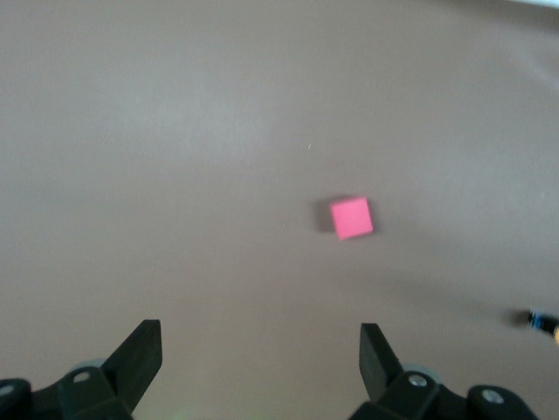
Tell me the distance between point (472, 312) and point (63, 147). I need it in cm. 86.0 centimetres
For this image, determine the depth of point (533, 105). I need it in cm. 59.4 centimetres
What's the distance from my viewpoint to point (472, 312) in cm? 64.9 centimetres
